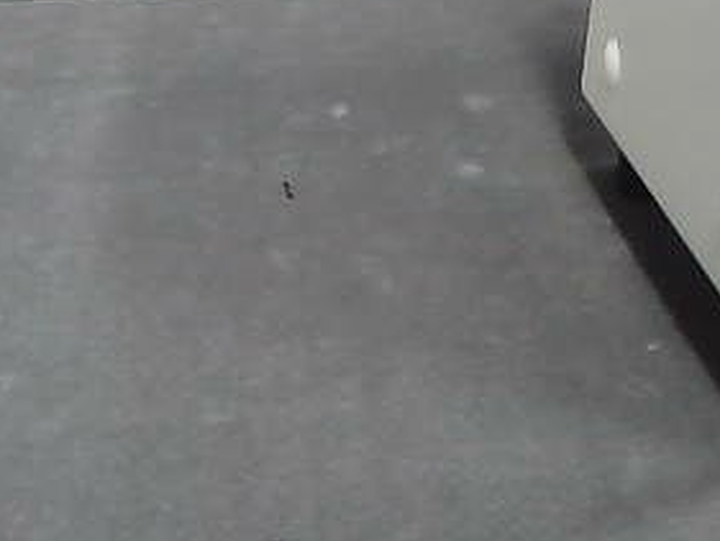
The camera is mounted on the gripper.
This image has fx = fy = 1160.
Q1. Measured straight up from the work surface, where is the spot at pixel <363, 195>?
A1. 0.0 cm

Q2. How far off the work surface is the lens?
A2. 21.5 cm

